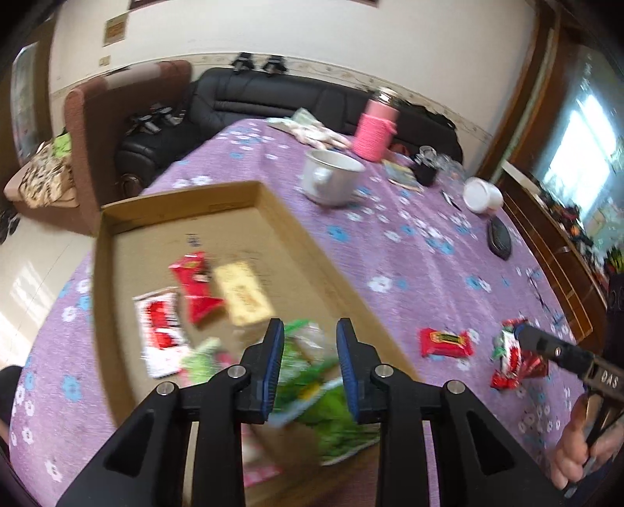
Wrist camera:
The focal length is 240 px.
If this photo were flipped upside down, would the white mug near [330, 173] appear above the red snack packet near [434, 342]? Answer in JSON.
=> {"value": "no"}
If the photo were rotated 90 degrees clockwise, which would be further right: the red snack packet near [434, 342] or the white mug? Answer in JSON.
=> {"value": "the white mug"}
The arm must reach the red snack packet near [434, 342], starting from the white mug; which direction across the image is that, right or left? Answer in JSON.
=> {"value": "right"}
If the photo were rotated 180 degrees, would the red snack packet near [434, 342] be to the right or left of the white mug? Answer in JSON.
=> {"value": "left"}
